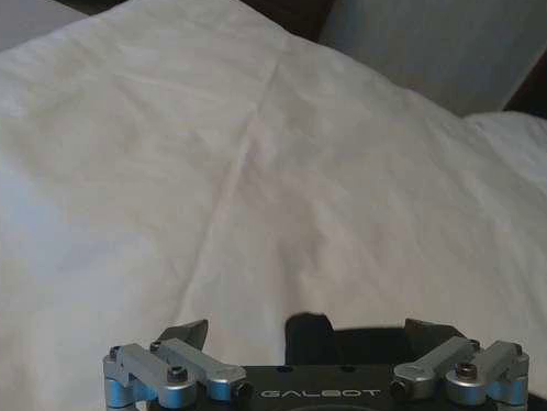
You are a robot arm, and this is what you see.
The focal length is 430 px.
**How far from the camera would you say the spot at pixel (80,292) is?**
Approximately 24.9 centimetres.

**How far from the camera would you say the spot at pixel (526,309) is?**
Approximately 46.0 centimetres.

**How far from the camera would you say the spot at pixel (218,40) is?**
Approximately 81.1 centimetres.

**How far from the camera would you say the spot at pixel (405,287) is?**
Approximately 39.8 centimetres.

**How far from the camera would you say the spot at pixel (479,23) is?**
Approximately 300.2 centimetres.

